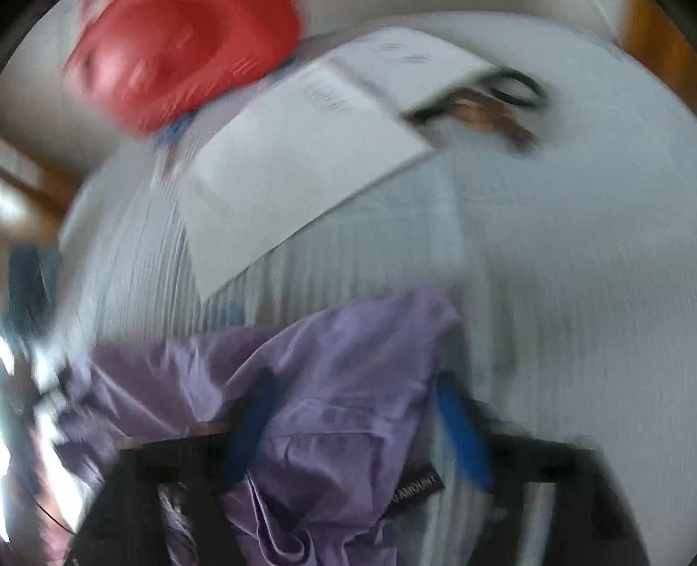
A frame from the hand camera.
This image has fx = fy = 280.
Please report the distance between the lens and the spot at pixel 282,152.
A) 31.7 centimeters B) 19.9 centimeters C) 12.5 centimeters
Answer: B) 19.9 centimeters
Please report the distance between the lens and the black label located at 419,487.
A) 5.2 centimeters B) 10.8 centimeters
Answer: B) 10.8 centimeters
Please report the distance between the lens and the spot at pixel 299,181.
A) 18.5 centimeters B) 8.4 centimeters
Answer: A) 18.5 centimeters
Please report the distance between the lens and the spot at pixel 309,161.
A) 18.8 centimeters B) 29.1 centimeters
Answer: A) 18.8 centimeters
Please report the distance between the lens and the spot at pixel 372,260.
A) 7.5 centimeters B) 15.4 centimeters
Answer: B) 15.4 centimeters
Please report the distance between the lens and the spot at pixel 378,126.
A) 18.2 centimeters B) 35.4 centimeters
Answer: A) 18.2 centimeters
